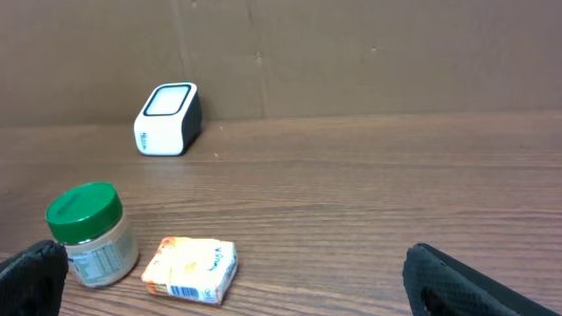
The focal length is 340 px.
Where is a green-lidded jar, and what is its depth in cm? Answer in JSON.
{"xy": [87, 219], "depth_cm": 30.4}
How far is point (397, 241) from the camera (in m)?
0.333
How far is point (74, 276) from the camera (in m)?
0.356
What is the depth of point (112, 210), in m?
0.322
